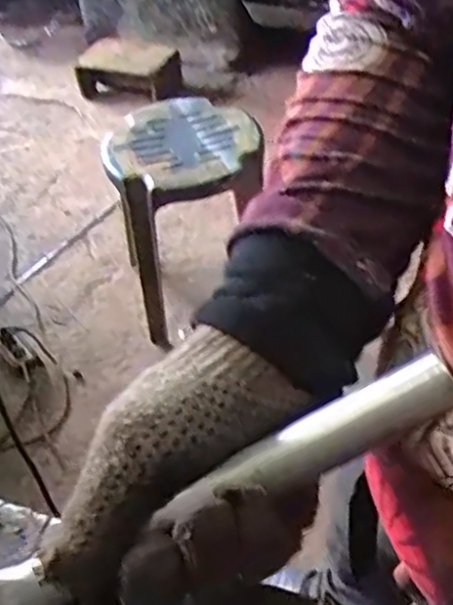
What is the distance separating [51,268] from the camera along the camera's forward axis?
1.829 meters

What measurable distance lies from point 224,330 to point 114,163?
1.154 m

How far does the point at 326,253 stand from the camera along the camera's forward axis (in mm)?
291

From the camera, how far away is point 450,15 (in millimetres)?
290

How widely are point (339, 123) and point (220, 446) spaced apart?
0.528 ft

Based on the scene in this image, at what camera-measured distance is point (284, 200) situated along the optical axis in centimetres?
30.7

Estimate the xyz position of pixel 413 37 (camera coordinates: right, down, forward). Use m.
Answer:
(0.088, -0.124, 0.310)

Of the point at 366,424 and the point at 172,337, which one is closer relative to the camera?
the point at 366,424

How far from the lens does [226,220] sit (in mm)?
1831

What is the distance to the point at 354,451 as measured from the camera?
0.815 feet

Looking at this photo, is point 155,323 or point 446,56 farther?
point 155,323

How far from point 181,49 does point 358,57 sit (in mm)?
2244

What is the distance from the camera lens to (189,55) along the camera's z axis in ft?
7.933

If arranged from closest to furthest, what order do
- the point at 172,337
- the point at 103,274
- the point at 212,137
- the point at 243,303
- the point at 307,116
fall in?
the point at 243,303, the point at 307,116, the point at 212,137, the point at 172,337, the point at 103,274

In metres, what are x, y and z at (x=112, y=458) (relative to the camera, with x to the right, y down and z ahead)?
(-0.042, 0.058, 0.251)

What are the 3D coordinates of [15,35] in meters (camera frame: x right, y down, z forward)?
(-0.766, -0.972, 2.547)

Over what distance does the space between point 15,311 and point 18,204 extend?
49.6 cm

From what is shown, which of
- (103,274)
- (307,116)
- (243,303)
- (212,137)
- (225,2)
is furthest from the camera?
(225,2)

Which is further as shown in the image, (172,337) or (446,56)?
(172,337)

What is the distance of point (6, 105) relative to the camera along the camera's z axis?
2.392 m

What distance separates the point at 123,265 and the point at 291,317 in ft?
5.172

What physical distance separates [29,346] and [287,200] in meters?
1.394

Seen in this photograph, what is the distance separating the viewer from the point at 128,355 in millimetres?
1637
